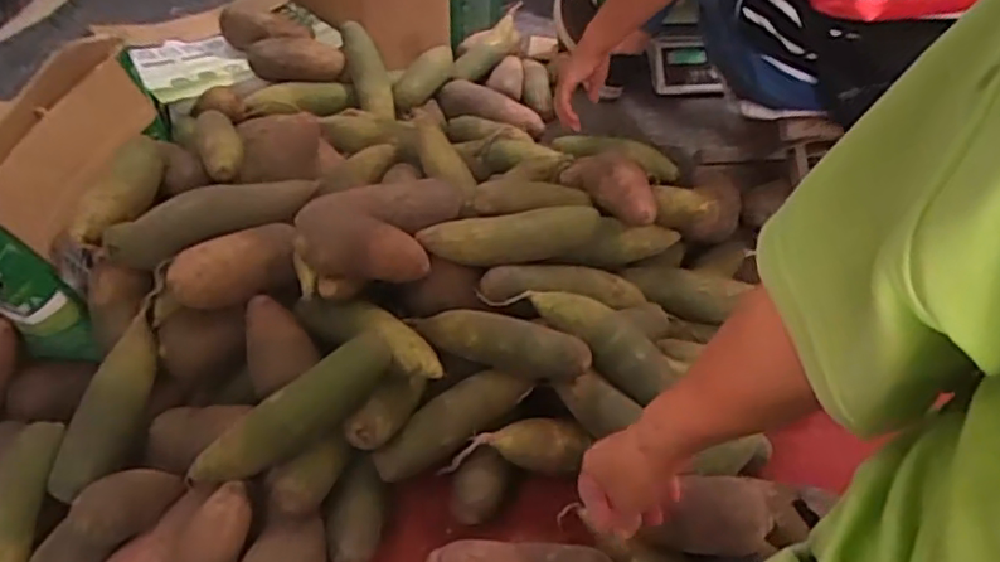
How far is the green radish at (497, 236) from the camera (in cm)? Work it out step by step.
Edge pixels: (421, 244), (601, 218)
Physical size: about 20.1 cm
Size in the image = sqrt((601 - 421)^2 + (244 - 218)^2) = 182 px
Focal length: about 720 px
Distance from the camera = focal length * physical size / size in the image = 720 * 20.1 / 182 = 79.5 cm
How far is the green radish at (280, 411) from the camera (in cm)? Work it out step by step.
Edge pixels: (192, 483), (388, 345)
Physical size: about 22.4 cm
Size in the image = sqrt((388 - 192)^2 + (483 - 345)^2) = 240 px
Distance from the camera = focal length * physical size / size in the image = 720 * 22.4 / 240 = 67.2 cm
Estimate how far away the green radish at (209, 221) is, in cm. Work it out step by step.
Edge pixels: (107, 256), (316, 182)
Physical size: about 24.5 cm
Size in the image = sqrt((316 - 107)^2 + (256 - 182)^2) = 222 px
Distance from the camera = focal length * physical size / size in the image = 720 * 24.5 / 222 = 79.5 cm
